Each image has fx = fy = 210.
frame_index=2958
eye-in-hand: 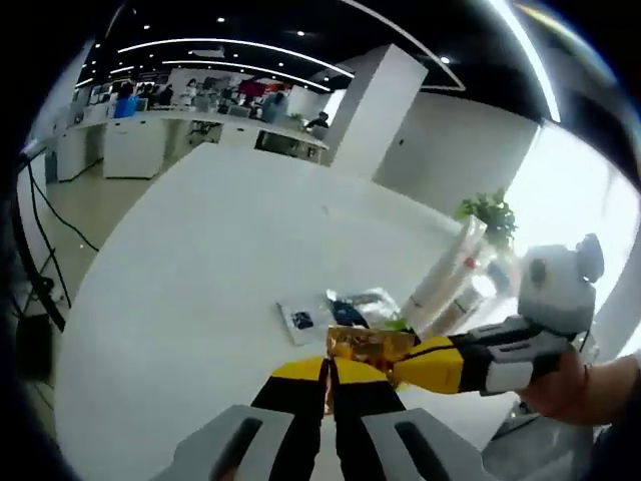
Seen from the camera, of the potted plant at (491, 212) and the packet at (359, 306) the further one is the potted plant.
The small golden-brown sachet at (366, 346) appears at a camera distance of 133 millimetres.
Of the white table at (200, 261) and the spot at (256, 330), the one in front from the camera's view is the spot at (256, 330).
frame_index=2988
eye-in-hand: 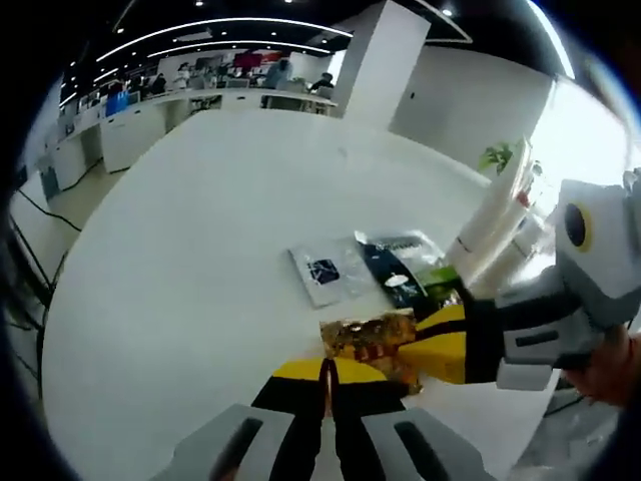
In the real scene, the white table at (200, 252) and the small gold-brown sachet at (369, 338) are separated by 153 millimetres, point to point.
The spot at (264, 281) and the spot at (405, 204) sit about 259 millimetres from each other.
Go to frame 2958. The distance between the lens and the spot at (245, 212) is 385 millimetres.
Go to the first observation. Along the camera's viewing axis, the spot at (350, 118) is 2138 millimetres out.
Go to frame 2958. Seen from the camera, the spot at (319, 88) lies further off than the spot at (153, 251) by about 3743 millimetres.
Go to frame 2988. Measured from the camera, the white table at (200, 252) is 160 millimetres away.
